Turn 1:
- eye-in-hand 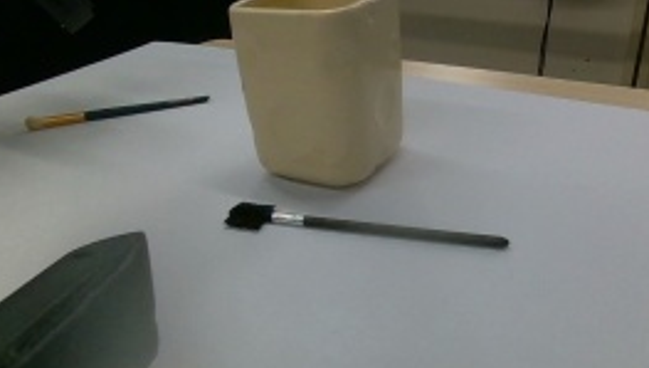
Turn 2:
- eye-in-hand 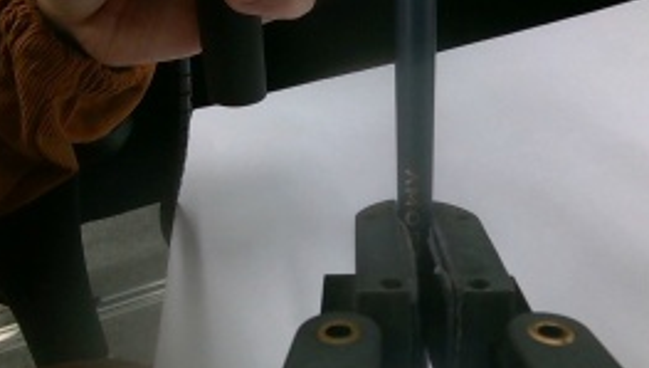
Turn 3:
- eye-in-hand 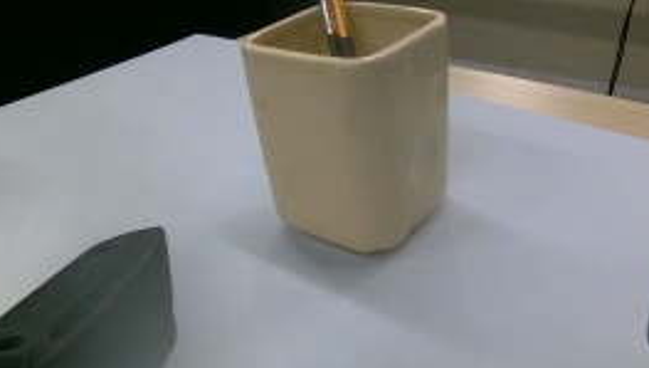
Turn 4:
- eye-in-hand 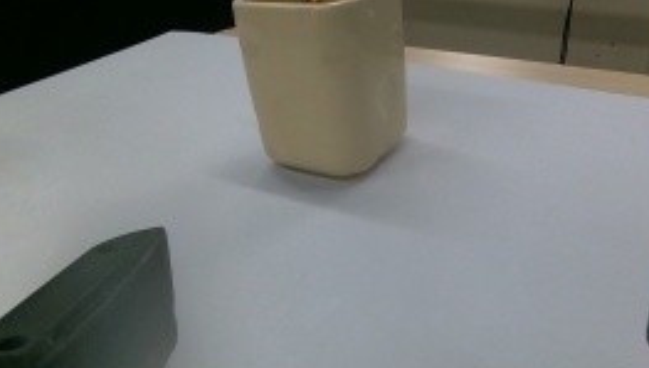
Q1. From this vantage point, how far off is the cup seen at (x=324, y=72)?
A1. Around 304 mm.

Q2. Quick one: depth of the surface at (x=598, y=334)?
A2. Around 211 mm.

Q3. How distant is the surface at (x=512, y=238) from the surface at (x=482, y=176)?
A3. Around 64 mm.

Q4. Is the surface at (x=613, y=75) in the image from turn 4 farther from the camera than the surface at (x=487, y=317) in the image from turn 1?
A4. Yes.

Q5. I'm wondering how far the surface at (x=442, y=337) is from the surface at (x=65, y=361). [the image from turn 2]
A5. Around 500 mm.

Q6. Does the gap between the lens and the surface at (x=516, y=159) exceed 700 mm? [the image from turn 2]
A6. No.

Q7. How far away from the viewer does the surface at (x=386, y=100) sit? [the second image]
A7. Around 458 mm.

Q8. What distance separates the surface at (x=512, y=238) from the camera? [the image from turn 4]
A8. Around 274 mm.

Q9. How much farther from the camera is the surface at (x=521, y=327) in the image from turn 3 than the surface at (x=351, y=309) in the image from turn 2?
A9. 149 mm.

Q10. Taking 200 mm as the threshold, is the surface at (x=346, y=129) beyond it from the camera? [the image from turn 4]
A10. Yes.

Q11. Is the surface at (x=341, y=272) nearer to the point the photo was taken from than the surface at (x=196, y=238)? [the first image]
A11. Yes.

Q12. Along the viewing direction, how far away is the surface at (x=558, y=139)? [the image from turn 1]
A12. Around 369 mm.

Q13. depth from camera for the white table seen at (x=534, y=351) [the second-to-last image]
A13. Around 220 mm.

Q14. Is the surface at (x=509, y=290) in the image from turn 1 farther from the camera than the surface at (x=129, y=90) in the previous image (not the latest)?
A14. No.

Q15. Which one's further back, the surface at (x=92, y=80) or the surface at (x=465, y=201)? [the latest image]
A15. The surface at (x=92, y=80).

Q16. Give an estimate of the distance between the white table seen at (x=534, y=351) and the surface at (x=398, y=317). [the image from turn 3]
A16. Around 62 mm.

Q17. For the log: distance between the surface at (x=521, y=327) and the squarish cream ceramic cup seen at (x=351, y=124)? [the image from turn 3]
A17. Around 119 mm.

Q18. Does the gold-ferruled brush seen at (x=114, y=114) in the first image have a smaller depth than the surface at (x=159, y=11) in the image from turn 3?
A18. Yes.

